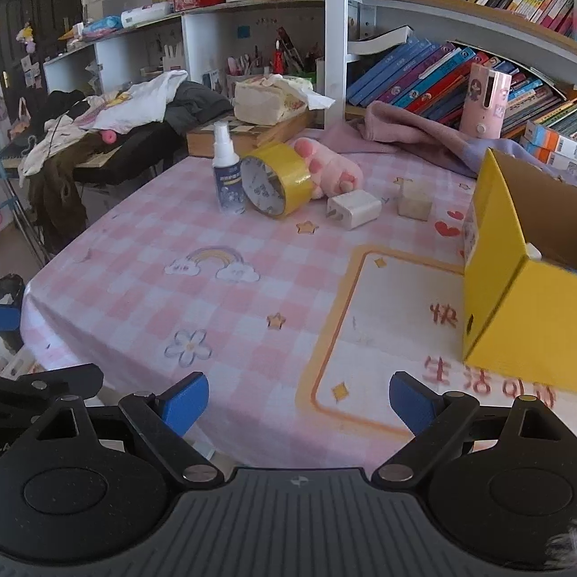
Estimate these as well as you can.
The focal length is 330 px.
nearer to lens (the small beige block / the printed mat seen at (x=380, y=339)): the printed mat
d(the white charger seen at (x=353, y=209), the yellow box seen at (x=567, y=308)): 250 millimetres
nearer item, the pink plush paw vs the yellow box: the yellow box
